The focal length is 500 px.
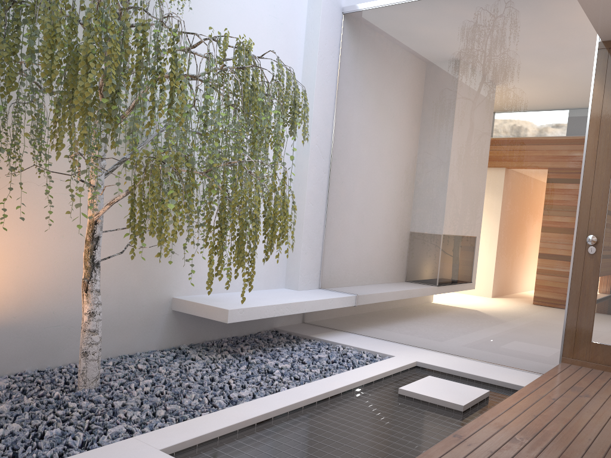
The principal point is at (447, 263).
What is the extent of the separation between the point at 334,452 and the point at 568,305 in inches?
84.7

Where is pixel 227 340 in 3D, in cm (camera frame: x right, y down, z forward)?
(-192, 68, 441)

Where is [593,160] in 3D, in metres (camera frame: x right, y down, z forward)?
(1.10, -0.78, 3.81)

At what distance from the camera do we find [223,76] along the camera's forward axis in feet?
9.34

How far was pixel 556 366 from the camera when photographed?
3.80 metres

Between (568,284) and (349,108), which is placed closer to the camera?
(568,284)

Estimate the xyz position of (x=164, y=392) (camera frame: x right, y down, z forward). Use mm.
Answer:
(-1690, 782, 3035)

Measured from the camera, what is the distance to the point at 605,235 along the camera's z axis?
3779mm

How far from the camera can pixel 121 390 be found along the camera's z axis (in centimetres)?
305

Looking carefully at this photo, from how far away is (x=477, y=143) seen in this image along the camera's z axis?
430 centimetres

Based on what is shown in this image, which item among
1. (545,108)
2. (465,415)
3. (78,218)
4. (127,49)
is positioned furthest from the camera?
(545,108)

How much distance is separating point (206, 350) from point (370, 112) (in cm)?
259

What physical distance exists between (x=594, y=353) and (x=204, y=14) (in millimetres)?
4072

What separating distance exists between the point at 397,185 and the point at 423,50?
1.24 meters

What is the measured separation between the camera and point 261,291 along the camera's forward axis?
4.67 meters

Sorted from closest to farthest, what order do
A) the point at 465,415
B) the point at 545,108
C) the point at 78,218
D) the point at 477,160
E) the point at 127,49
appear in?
the point at 127,49 < the point at 465,415 < the point at 78,218 < the point at 545,108 < the point at 477,160

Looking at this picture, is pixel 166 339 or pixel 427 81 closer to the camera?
pixel 166 339

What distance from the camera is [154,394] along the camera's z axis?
9.88 ft

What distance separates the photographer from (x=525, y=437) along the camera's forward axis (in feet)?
7.88

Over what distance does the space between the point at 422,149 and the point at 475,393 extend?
2283 millimetres

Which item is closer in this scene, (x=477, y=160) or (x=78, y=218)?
(x=78, y=218)

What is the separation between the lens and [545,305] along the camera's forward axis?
4.01m

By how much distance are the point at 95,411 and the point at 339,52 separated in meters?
3.81
